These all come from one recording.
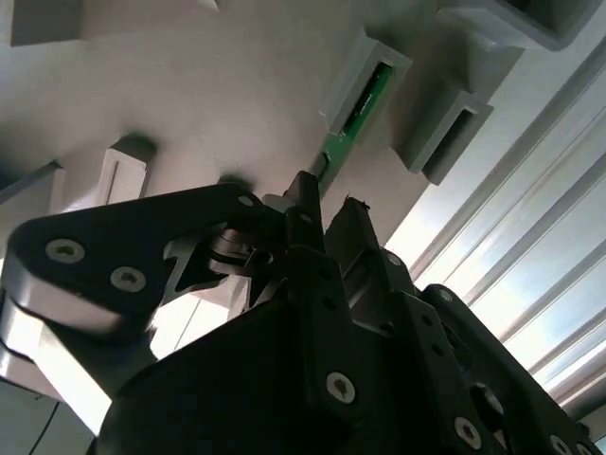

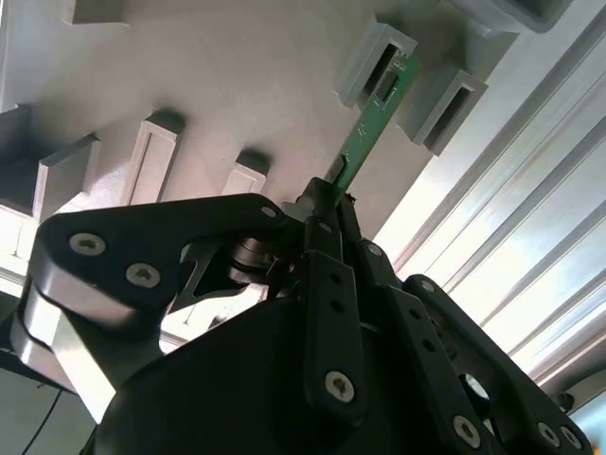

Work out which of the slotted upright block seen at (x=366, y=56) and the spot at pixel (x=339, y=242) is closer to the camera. It's the spot at pixel (x=339, y=242).
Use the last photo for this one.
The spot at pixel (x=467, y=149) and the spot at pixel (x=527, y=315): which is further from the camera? The spot at pixel (x=527, y=315) is the more distant one.
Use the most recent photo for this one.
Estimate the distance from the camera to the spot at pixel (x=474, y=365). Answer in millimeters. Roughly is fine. About 102 mm.
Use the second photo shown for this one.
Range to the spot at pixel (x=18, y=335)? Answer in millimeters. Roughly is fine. Estimated at 82 mm.
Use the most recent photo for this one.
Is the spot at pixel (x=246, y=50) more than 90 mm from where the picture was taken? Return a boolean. true
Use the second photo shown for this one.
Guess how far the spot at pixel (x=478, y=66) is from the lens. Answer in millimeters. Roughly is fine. Around 172 mm.
